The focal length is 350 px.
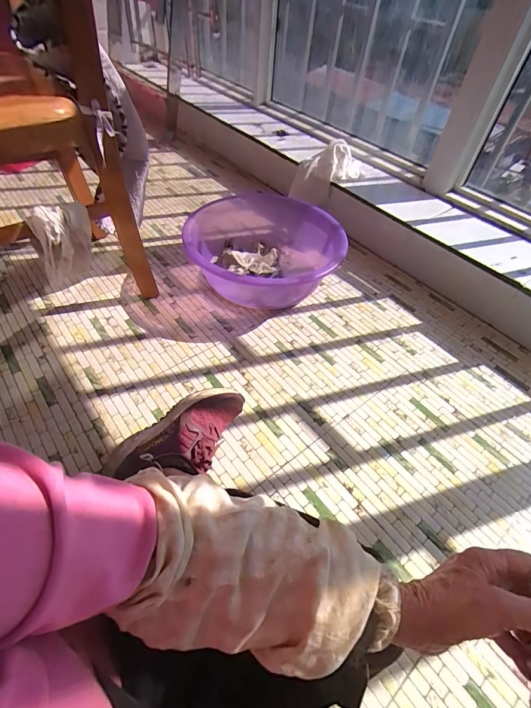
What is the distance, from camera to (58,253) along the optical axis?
626 mm

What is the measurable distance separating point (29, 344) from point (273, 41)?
4.443 feet

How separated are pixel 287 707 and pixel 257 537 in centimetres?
20.2

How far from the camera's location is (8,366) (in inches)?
27.84

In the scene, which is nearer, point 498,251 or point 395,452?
point 395,452

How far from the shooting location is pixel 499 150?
3.214 ft

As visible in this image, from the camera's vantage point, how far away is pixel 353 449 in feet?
2.09

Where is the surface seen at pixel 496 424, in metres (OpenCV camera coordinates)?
(0.461, 0.141, 0.693)

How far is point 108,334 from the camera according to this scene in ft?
2.58

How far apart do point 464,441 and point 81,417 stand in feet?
2.38

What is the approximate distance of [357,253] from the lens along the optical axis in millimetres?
1043

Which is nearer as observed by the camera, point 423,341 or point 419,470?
point 419,470

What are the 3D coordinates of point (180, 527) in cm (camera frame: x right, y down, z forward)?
(-5.4, 11.1, 22.3)

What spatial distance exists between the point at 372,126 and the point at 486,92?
0.46 meters

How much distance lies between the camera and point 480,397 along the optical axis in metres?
0.73

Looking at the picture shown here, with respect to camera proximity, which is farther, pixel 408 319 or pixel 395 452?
pixel 408 319

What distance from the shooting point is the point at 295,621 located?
244mm

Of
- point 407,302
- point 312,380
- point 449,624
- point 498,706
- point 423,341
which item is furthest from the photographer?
point 407,302

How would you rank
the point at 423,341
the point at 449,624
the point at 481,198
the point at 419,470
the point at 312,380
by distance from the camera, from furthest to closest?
the point at 481,198 → the point at 423,341 → the point at 312,380 → the point at 419,470 → the point at 449,624

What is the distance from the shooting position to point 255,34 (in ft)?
4.25

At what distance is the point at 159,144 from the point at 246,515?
173.4 cm

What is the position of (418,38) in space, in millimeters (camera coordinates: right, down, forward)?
(430, -884, 975)

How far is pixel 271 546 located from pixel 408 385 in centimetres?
56.9
